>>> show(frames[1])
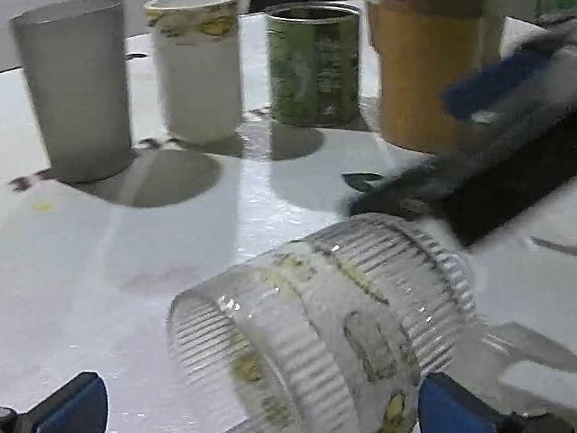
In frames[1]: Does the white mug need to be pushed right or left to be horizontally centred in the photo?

Right

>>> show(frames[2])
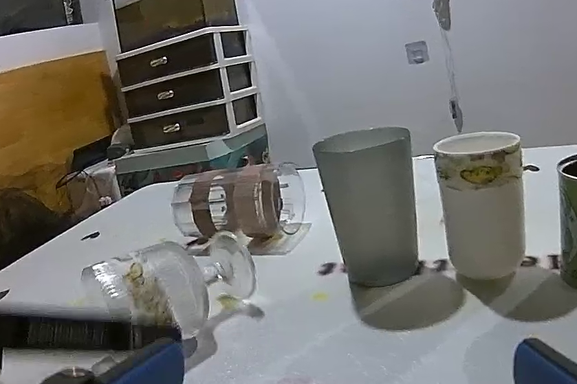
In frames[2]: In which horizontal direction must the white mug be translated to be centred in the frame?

Left

